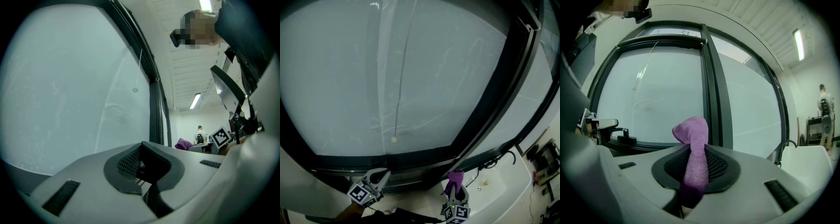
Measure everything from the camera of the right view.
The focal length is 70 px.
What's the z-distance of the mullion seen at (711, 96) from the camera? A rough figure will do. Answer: 0.30 metres
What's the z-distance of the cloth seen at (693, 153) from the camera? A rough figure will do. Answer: 0.09 metres
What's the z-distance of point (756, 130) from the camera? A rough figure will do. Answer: 0.47 metres
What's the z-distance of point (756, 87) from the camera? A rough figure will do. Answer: 0.55 metres
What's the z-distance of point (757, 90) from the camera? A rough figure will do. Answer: 0.55 metres
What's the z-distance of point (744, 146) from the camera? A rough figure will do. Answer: 0.41 metres
